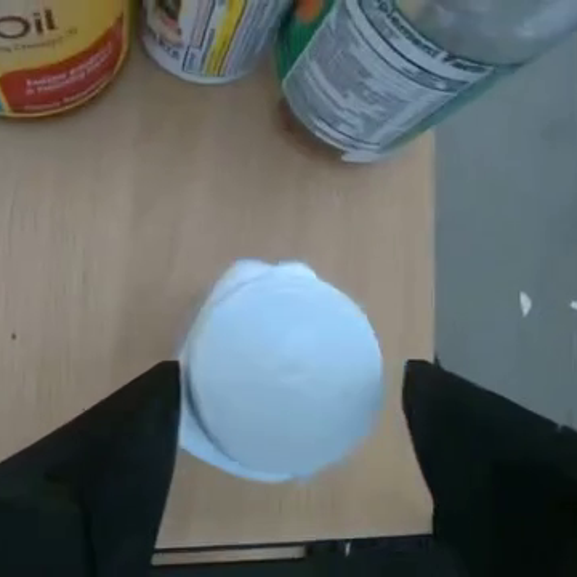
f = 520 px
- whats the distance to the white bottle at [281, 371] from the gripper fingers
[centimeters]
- roughly 1.1 cm
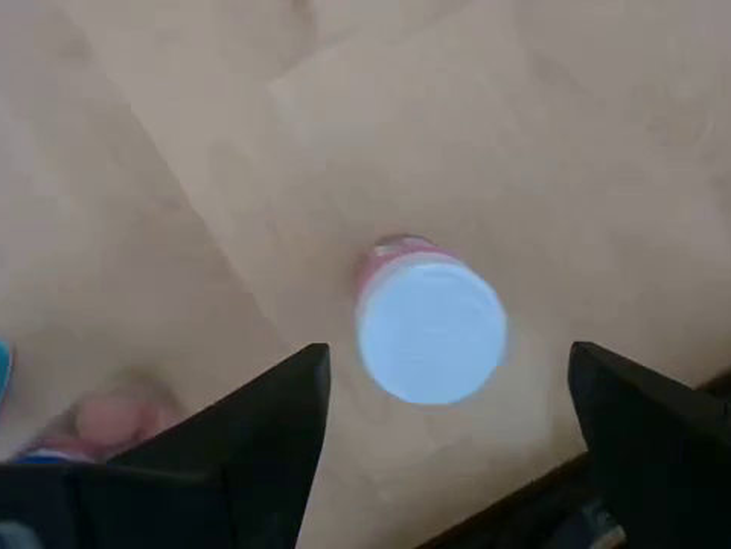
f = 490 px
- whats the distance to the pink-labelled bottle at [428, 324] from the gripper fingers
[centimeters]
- roughly 2.0 cm
